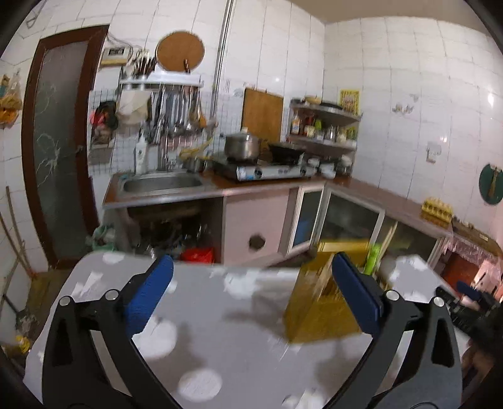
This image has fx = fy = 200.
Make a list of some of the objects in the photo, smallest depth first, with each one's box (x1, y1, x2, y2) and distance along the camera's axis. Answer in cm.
1. round wooden cutting board: [156, 31, 205, 72]; 98.8 cm
2. stainless steel sink: [119, 171, 213, 196]; 103.9 cm
3. white bottle: [134, 129, 147, 175]; 114.1 cm
4. gas stove: [213, 155, 316, 182]; 118.7 cm
5. stainless steel pot: [224, 132, 261, 161]; 120.0 cm
6. stainless steel pot: [182, 157, 206, 173]; 131.7 cm
7. white bowl: [322, 170, 336, 179]; 163.4 cm
8. white bowl: [319, 163, 334, 172]; 182.6 cm
9. white bowl: [307, 158, 320, 167]; 196.1 cm

